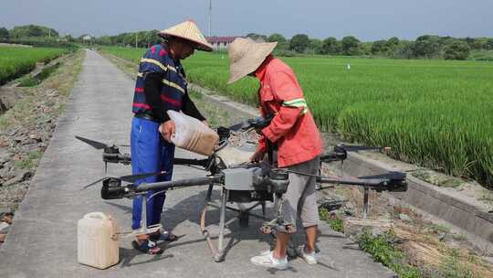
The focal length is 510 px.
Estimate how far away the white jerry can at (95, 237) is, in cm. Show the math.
Edges: (98, 211), (99, 269)
Real span ≈ 37.1 cm
Span in the image = sqrt((99 - 98)^2 + (269 - 211)^2) = 58 px
Depth = focal length * real span / span in the image = 510 * 37.1 / 58 = 326.2 cm
